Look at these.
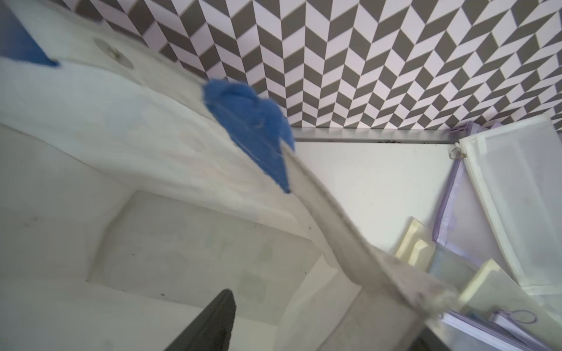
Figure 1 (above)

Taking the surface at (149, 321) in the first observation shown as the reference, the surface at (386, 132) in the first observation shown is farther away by 0.10 m.
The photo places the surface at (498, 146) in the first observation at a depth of 0.30 m.
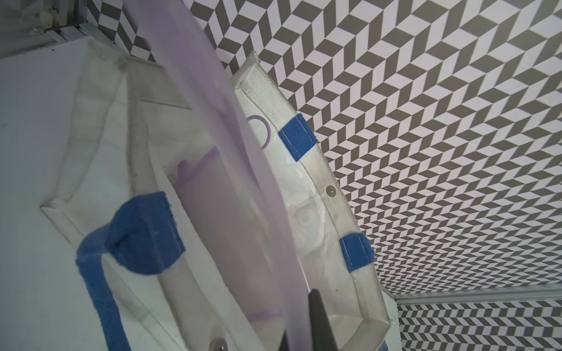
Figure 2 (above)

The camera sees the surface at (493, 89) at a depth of 0.29 m.
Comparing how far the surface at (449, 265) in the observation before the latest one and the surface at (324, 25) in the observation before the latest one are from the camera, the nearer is the surface at (324, 25) in the observation before the latest one.
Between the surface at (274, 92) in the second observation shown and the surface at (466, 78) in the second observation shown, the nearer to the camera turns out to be the surface at (274, 92) in the second observation shown.
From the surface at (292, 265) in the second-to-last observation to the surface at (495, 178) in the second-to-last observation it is 0.32 m.
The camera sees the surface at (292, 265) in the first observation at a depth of 0.27 m.
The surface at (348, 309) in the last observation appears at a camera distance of 0.24 m.
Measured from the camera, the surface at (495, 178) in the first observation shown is 0.29 m away.
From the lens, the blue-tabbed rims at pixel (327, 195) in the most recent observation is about 0.25 m away.
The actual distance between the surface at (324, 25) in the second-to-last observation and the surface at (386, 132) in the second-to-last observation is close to 0.21 m.
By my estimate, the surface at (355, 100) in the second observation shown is 0.33 m from the camera.
